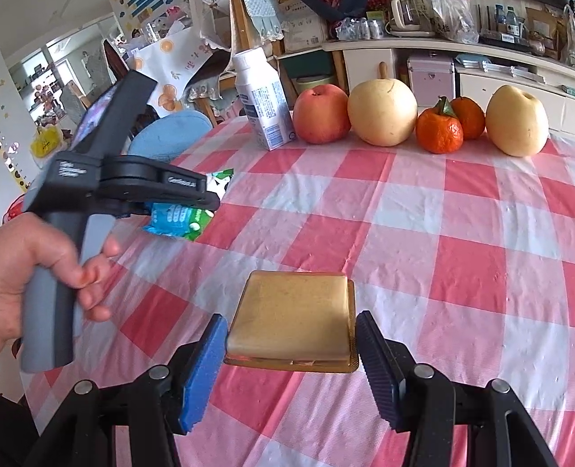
distance from the gold packet at column 296, row 315 to the milk carton at column 267, row 109: 27.3 centimeters
depth of the spot at pixel column 256, row 396: 14.0 centimeters
Euclidean the spot at pixel column 94, row 288–the spot at pixel column 256, row 396: 12.6 centimeters
Euclidean distance the spot at pixel column 327, row 205 to the spot at pixel column 517, row 232: 16.8 centimeters
real distance the spot at pixel column 457, row 327 to the spot at pixel column 343, row 145: 24.2 centimeters
